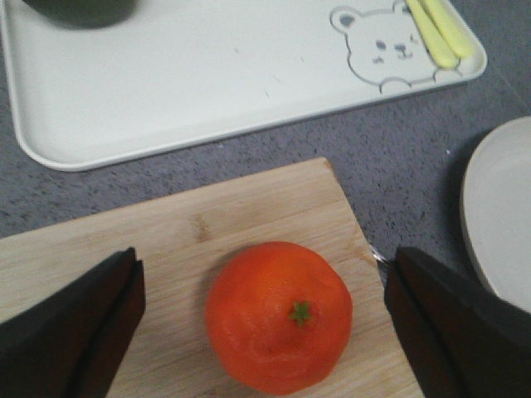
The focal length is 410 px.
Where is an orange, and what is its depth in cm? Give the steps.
Location: (277, 315)
Edge pixels: (212, 284), (343, 350)
Apparent size = sqrt((343 - 212)**2 + (350 - 284)**2) = 147 px
Actual size ~ 6.7 cm
Depth = focal length * actual size / apparent size = 410 * 6.7 / 147 = 18.7 cm
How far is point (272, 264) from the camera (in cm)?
18.6
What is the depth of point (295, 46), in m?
0.342
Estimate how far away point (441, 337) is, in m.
0.085
